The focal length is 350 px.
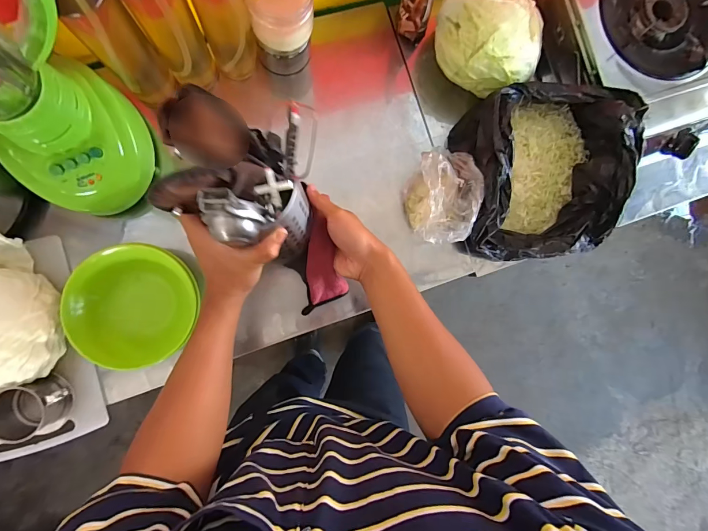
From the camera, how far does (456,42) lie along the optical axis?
1.763 feet

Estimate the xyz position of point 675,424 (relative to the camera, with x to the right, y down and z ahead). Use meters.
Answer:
(1.362, 0.673, 1.499)

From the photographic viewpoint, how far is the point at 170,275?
0.538 metres

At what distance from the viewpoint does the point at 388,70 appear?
2.257ft

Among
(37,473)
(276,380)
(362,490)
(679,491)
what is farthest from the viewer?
(679,491)

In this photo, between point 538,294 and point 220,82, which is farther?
point 538,294

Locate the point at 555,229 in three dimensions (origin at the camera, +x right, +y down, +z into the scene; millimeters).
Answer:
(334, -60, 586)

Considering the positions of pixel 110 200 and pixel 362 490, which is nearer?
pixel 362 490

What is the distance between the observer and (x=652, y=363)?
1.495m

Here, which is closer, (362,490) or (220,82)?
(362,490)

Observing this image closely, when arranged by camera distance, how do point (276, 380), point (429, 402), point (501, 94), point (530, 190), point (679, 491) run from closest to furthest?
1. point (429, 402)
2. point (501, 94)
3. point (530, 190)
4. point (276, 380)
5. point (679, 491)

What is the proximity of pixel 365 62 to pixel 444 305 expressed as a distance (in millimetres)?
976

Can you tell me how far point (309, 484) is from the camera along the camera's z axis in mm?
315

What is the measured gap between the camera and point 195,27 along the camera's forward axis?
478 mm

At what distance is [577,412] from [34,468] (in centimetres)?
213.7

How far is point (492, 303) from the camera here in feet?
4.584

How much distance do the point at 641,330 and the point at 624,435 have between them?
0.444 meters

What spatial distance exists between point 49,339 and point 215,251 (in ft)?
0.959

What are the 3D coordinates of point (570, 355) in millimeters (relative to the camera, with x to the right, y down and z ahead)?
(899, 374, 1469)

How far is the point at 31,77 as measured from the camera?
386mm

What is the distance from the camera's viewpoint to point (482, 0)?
517 mm

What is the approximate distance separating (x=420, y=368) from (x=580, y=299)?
1.356m

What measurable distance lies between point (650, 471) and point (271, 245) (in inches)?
76.05
